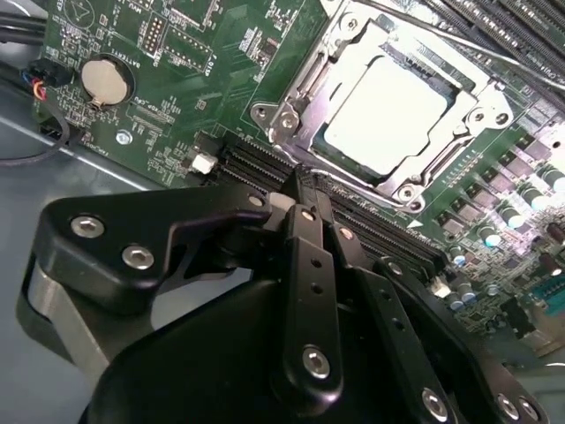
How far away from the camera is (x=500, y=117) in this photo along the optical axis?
0.518 ft

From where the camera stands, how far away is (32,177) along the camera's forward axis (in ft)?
0.490

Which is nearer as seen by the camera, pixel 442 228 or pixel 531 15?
pixel 531 15

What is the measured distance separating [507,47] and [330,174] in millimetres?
90

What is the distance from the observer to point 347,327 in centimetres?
8.6

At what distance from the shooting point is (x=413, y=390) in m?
0.065

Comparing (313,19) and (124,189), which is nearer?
(313,19)

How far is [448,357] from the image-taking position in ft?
0.306

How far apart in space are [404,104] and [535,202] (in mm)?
86

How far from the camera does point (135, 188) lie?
18.0 cm

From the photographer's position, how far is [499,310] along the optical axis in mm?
226

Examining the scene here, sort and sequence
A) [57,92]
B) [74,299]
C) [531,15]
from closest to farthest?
[74,299] < [531,15] < [57,92]

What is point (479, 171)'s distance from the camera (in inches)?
6.77

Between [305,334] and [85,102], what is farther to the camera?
[85,102]

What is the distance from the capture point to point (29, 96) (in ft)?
0.583

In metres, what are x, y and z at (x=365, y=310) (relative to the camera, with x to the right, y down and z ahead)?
(0.021, 0.025, 0.089)

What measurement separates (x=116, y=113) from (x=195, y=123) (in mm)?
38

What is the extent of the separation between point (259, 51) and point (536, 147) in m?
0.131

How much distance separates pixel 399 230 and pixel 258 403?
0.153 m

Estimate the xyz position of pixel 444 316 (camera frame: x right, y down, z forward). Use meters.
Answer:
(0.048, 0.031, 0.103)

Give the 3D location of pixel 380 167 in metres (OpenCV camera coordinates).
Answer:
(0.047, -0.020, 0.166)

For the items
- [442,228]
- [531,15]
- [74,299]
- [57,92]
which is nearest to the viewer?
[74,299]

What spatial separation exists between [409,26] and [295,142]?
2.59 inches
